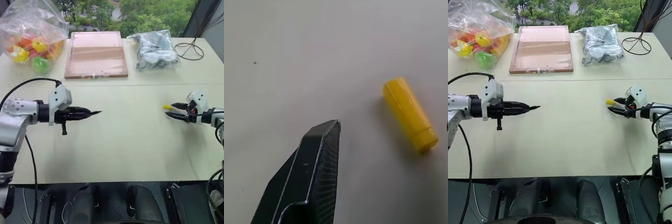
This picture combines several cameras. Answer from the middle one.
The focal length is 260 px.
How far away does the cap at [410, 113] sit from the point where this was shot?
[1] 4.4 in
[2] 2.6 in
[1]
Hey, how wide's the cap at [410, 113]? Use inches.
0.5 in
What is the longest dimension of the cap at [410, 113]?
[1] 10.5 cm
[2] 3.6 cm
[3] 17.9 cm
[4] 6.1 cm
[2]
